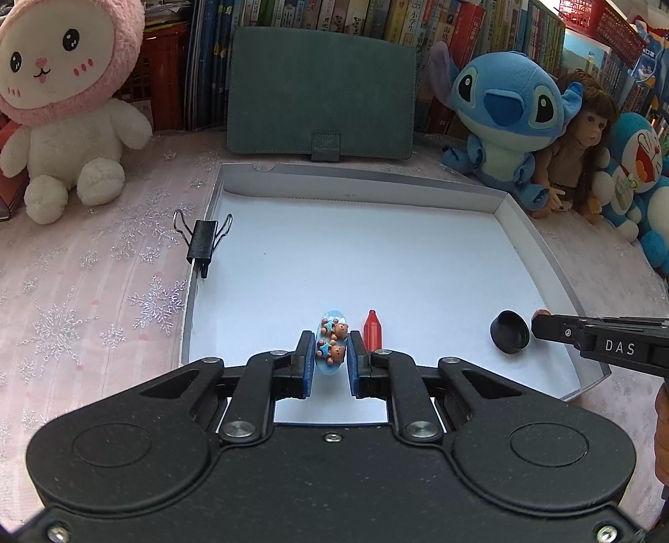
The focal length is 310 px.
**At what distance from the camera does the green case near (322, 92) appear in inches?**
11.9

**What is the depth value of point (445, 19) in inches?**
12.0

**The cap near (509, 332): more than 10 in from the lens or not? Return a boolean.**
false

